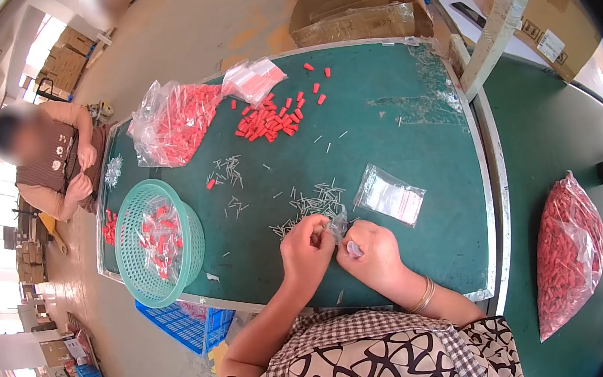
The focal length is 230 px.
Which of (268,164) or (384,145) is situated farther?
(268,164)

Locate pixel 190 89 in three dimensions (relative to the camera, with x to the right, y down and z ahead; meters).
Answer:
(-0.286, -0.266, 0.511)

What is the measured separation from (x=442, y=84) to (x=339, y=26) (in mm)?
627

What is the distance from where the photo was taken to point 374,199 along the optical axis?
14.87 inches

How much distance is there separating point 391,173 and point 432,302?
22.8 centimetres

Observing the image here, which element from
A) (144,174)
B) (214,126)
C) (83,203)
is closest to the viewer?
(214,126)

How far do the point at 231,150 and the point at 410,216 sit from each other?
0.382 metres

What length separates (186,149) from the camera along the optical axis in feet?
1.626

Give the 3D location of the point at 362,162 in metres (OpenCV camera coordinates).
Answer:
(0.109, -0.048, 0.401)

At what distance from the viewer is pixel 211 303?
427 mm

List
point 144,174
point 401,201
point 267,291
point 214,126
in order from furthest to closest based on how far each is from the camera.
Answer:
point 144,174 → point 214,126 → point 267,291 → point 401,201

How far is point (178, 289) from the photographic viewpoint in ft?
1.147

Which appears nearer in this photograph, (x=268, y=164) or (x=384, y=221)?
(x=384, y=221)

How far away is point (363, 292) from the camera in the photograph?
0.361 metres

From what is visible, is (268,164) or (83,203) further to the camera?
(83,203)

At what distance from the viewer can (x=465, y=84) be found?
359mm

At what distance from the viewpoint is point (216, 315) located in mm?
959

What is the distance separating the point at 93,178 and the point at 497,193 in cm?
129.0

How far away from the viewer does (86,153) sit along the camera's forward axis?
1.710 feet

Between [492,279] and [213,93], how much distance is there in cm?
74.3

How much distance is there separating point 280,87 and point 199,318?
55.52 inches

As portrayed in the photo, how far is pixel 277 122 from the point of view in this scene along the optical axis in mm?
456

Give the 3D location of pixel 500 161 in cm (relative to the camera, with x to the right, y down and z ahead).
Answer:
(39.4, -6.0, 32.2)
